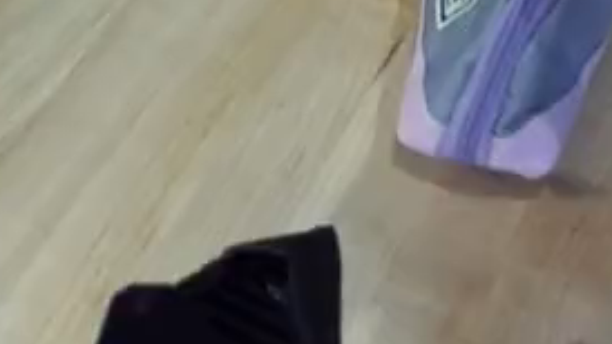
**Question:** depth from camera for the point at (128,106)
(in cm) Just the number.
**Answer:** 39.8

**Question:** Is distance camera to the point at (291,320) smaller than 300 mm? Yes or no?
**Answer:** Yes.

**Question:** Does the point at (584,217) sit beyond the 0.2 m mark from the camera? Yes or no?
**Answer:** Yes.

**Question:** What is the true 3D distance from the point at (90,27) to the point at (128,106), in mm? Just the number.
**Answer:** 54

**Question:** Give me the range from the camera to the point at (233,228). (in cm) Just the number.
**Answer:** 36.2

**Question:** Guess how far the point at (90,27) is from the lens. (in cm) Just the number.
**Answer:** 42.3

